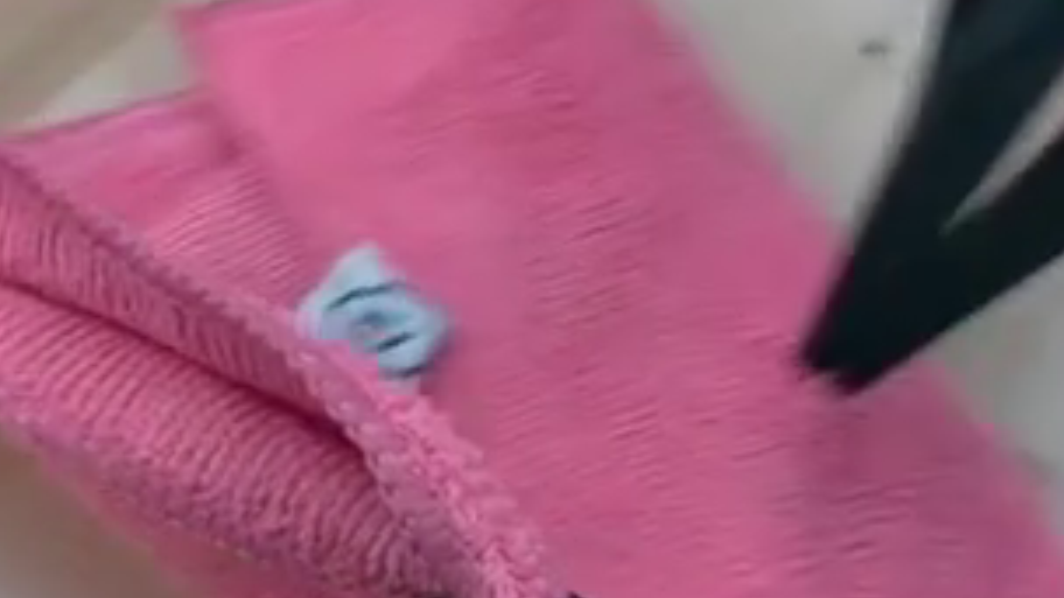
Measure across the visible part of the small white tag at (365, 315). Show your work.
Physical span ≈ 2.3 cm
Endpoints: (326, 276), (417, 368)
Span in pixels = √((417 - 326)² + (368 - 276)²) = 129 px
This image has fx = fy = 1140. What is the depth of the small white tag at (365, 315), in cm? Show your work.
Distance from the camera = focal length × physical span / span in pixels = 1140 × 2.3 / 129 = 20.3 cm
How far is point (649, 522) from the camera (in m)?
0.181
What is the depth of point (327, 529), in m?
0.111
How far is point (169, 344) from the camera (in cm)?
12.1
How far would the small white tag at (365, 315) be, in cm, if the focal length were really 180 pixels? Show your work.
Distance from the camera = focal length × physical span / span in pixels = 180 × 2.3 / 129 = 3.2 cm
